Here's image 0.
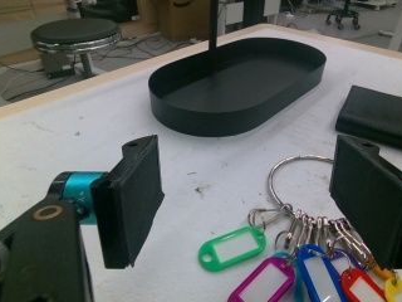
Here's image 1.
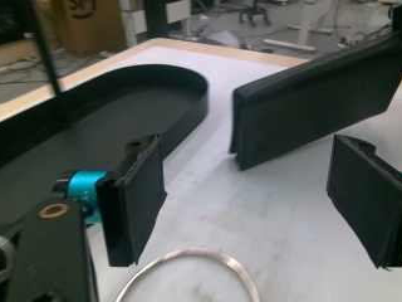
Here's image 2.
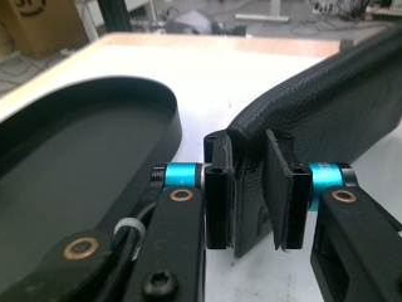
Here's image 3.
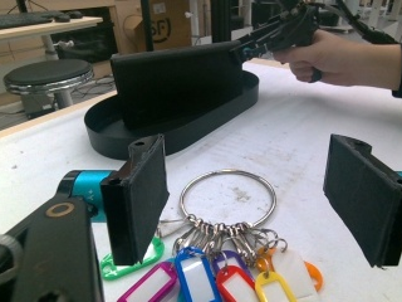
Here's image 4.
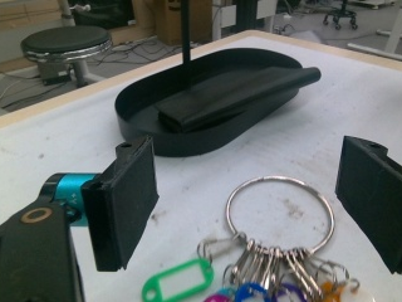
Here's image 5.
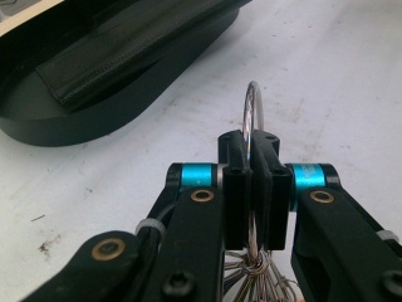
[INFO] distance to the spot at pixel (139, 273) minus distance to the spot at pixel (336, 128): -5.5 in
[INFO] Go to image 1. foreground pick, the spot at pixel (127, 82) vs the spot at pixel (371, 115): The spot at pixel (371, 115)
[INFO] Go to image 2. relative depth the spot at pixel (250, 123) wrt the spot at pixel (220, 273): -2.5 in
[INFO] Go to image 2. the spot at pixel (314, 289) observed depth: 5.7 in
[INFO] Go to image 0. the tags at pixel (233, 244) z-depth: 7.4 in
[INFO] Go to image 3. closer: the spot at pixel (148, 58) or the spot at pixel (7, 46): The spot at pixel (148, 58)
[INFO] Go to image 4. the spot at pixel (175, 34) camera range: 101.2 in
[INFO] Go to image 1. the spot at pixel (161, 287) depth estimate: 6.9 in
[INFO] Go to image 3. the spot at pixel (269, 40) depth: 15.2 in
